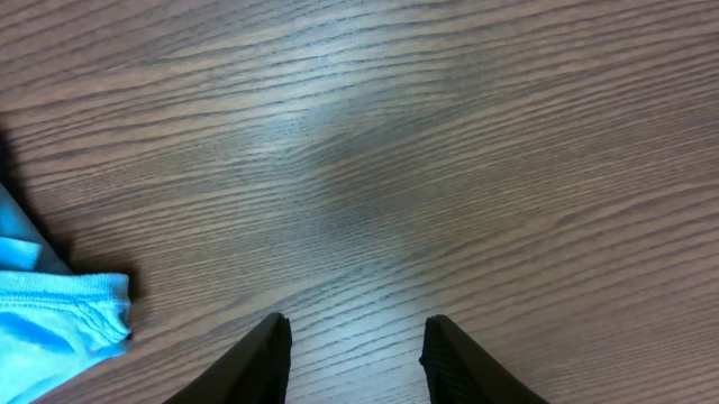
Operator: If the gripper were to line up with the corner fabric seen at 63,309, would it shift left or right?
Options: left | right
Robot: left
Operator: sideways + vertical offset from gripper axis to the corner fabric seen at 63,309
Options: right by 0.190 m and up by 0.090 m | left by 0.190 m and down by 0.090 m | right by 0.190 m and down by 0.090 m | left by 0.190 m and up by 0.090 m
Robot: left by 0.190 m and down by 0.090 m
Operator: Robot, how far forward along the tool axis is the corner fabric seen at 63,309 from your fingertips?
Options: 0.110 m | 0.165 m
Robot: 0.110 m
